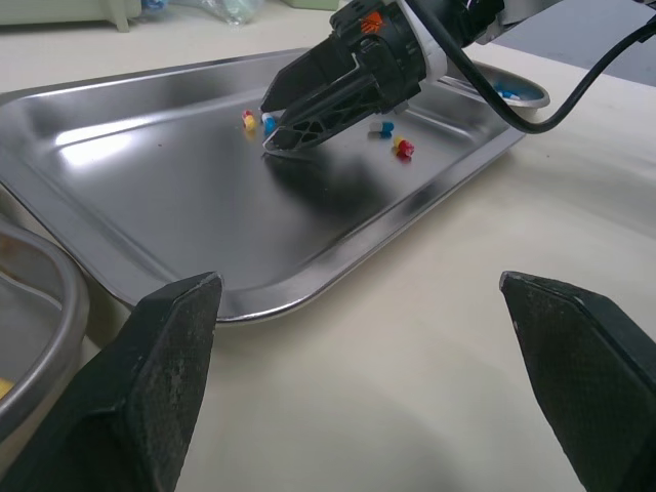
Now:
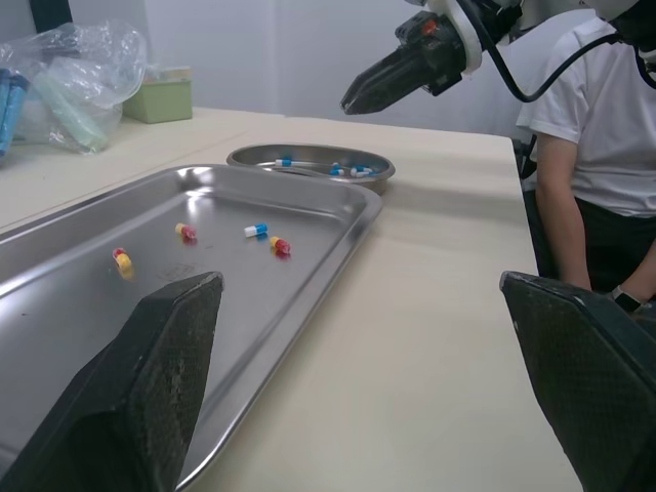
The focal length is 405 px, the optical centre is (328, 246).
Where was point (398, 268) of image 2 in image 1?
[525, 202]
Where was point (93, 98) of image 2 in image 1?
out of view
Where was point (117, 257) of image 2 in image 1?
[245, 118]
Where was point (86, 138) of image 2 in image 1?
[235, 7]
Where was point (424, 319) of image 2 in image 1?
[543, 259]
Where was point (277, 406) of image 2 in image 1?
[368, 289]
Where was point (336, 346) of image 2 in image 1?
[440, 256]
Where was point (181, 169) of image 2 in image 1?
hidden
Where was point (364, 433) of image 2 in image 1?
[451, 341]
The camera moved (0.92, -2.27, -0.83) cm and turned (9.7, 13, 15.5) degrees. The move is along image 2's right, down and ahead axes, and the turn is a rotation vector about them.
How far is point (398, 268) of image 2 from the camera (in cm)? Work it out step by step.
Same point in image 1: (525, 202)
Lens distortion: small
Without the rotation = (525, 202) rotated by (-9.7, -13, -15.5) degrees = (412, 236)
Shift in y = 236 - 268 = -32 px
Pixels from centre = 236 - 246 = -10 px
Depth = (focal length * move down - pixels from centre * move ahead) / shift = (405 * (-2.27) - (-10) * (-0.83)) / (-32) = (-919.35 - 8.3) / (-32) = -927.65 / (-32) = 29.0 cm
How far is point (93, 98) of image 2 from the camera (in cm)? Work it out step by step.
Same point in image 1: out of view, so can't triangulate
Estimated depth ~ 51.0 cm
